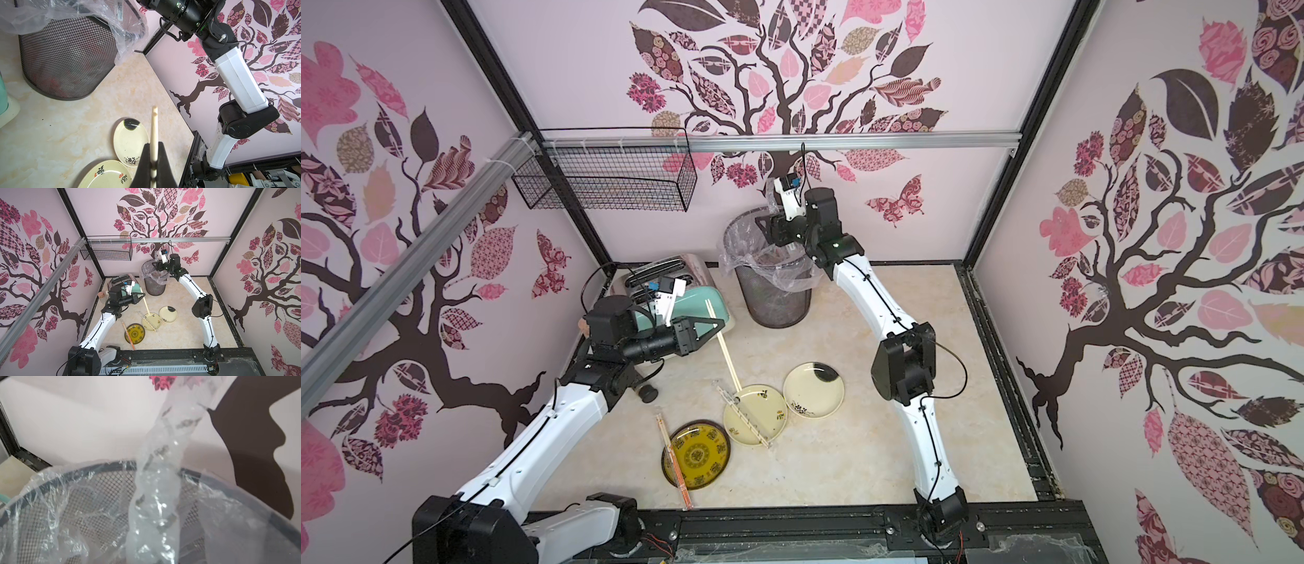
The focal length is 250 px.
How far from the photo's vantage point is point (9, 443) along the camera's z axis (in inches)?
24.39

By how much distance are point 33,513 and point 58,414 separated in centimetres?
29.9

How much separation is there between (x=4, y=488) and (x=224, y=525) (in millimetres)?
539

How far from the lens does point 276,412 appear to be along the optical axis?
0.847 ft

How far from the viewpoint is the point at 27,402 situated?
474 mm

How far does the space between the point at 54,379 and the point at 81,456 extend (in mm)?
160

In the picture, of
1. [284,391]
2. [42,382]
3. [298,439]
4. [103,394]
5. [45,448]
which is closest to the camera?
[284,391]

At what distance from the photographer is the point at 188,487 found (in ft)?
0.670

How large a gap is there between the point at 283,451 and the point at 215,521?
126 millimetres

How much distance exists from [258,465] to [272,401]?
0.237 ft

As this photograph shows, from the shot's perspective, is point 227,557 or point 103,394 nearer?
point 227,557

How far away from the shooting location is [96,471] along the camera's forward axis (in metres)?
0.207

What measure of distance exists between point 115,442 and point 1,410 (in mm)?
380

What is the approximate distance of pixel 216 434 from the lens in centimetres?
30.3

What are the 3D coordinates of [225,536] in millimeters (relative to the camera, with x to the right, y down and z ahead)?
(48, 41, 198)

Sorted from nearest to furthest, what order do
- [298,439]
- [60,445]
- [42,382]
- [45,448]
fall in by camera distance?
[298,439] < [42,382] < [60,445] < [45,448]

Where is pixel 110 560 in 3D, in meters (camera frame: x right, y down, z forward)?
(-0.040, 0.078, 0.241)

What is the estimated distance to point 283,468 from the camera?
0.960 ft

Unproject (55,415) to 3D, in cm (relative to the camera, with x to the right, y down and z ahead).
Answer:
(-18.7, -9.9, 45.1)

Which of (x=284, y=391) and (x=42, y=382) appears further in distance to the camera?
(x=42, y=382)

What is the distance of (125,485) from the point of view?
21.3cm

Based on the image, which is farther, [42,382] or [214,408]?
[42,382]

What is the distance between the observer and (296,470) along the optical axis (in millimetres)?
288
